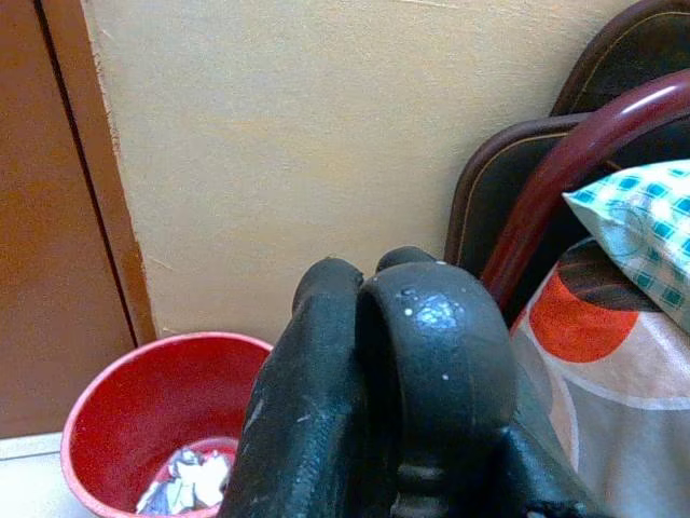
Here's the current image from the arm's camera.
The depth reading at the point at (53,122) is 44 cm.
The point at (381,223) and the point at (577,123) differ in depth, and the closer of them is the point at (577,123).
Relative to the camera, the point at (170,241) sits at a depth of 56 cm.
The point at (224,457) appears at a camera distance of 74 cm.
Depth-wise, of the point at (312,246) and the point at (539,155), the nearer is the point at (539,155).
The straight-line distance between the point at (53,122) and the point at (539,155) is 52 cm.
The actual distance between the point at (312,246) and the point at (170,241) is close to 18 cm.
